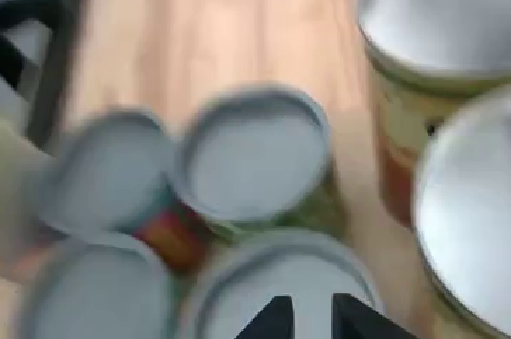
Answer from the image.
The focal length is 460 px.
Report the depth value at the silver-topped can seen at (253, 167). 170mm
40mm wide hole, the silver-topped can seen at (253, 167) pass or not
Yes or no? no
